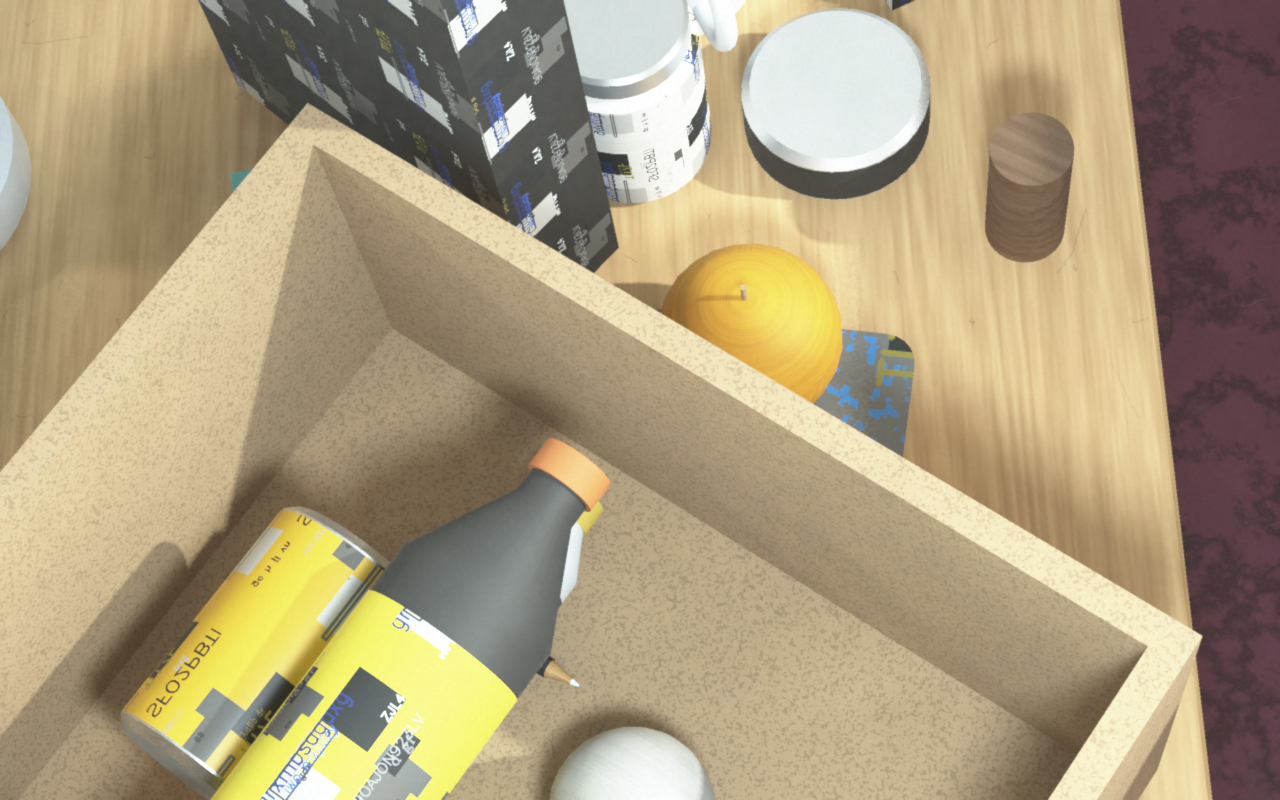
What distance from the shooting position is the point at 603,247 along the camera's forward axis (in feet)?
3.712

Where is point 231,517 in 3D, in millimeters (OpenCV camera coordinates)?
(-178, 51, 1097)

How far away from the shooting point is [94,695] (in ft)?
3.522

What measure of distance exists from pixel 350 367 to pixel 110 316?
0.123 meters

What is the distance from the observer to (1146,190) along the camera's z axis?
198.5 centimetres

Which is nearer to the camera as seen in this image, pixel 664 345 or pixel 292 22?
pixel 664 345

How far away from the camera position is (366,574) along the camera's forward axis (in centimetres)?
97.9

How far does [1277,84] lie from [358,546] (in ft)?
4.072

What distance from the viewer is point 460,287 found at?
1.021m

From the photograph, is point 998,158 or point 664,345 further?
point 998,158

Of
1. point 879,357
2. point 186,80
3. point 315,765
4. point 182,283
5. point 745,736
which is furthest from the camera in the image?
point 186,80

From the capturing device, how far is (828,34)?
44.95 inches

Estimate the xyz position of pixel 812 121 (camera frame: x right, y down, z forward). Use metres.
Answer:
(0.077, -0.124, 1.124)

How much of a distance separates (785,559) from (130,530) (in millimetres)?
270

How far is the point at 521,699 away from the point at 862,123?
0.972 ft

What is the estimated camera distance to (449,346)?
1.103 meters

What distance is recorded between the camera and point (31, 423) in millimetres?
1140

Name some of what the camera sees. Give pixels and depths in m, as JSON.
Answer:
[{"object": "can", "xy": [836, 103], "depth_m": 1.127}, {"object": "bottle", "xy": [429, 652], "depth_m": 0.919}]
